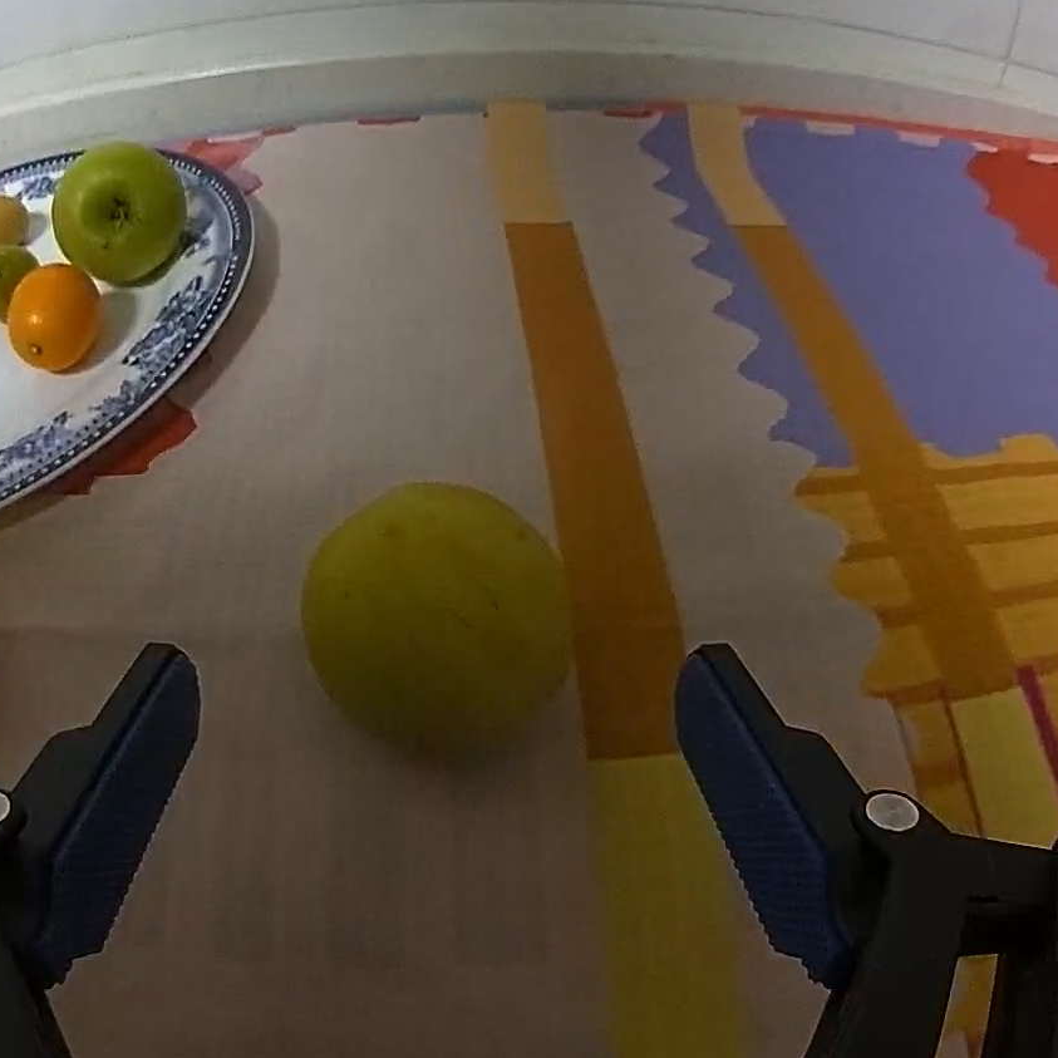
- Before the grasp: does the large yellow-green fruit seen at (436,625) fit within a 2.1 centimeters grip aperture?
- No
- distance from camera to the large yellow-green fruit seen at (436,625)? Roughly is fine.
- About 12 centimeters
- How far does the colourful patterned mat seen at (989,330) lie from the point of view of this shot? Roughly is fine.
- About 23 centimeters
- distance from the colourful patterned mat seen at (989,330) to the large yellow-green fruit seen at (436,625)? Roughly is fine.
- About 24 centimeters
